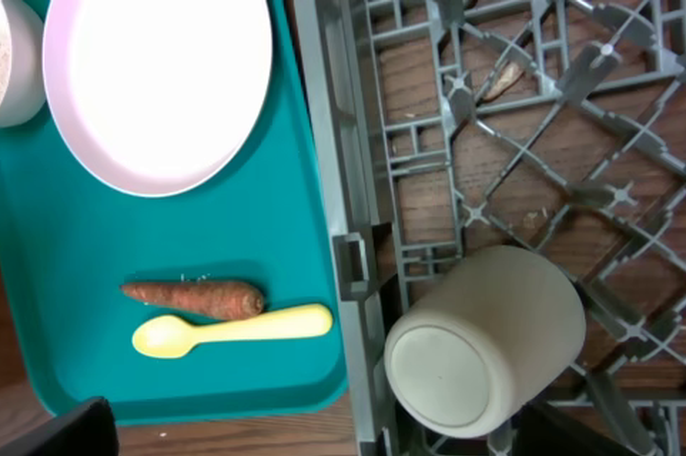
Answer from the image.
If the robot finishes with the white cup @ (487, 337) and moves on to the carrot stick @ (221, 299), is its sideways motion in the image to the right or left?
left

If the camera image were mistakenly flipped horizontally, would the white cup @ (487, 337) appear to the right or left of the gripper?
left

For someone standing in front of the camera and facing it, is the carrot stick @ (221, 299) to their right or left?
right

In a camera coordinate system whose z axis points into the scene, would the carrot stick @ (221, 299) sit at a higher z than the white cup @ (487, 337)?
yes

